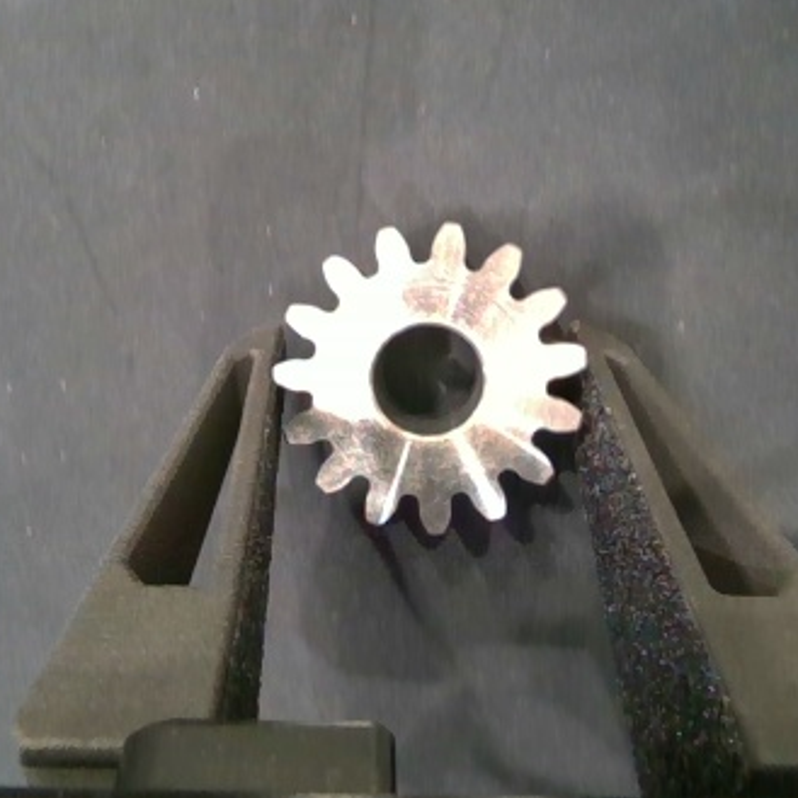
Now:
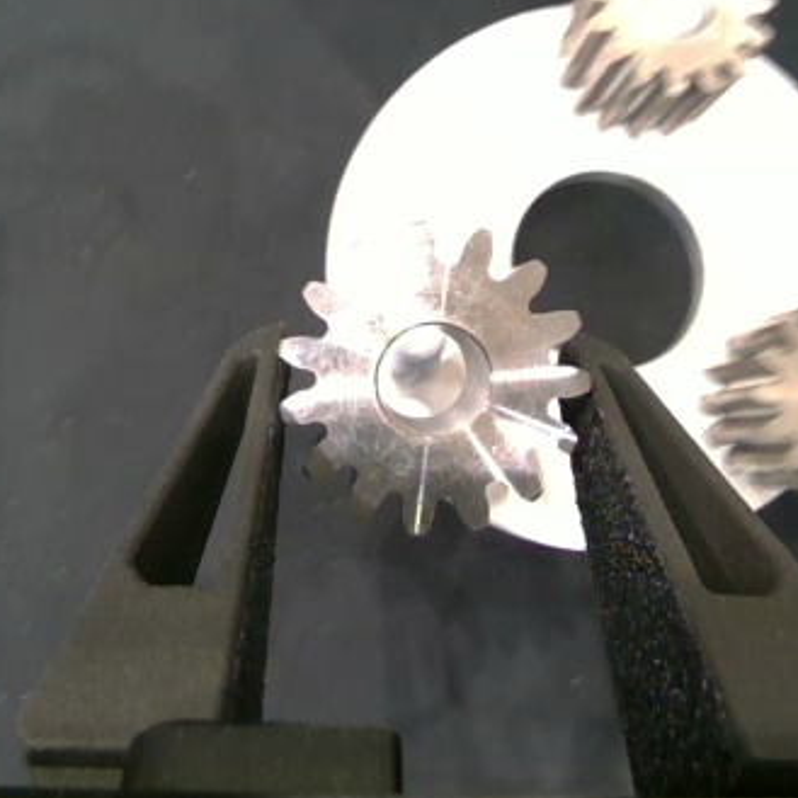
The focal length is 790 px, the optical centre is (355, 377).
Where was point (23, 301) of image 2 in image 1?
[405, 42]
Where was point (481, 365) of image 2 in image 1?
moved
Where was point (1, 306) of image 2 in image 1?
[371, 48]
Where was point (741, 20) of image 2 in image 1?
out of view
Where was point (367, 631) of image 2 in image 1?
out of view
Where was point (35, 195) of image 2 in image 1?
out of view
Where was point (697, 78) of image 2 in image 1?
out of view
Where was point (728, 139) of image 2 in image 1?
out of view
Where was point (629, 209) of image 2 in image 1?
out of view
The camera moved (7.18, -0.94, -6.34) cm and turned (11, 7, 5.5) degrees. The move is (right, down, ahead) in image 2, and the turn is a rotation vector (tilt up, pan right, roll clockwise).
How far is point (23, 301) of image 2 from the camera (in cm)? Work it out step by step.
Same point in image 1: (405, 42)
Lens distortion: small
Corrected for the turn = (405, 42) rotated by (-11, -7, -5.5) degrees = (285, 210)
Shift in x = 285 - 23 = 262 px
Pixels from centre = 285 - 355 = -70 px
Depth = (focal length * move right - pixels from centre * move ahead) / shift = (790 * 7.18 - (-70) * (-6.34)) / 262 = (5672.2 - 443.8) / 262 = 5228.4 / 262 = 20.0 cm
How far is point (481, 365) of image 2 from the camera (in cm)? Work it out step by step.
Same point in image 1: it moved, so can't triangulate
Depth by eye ~ 10.5 cm
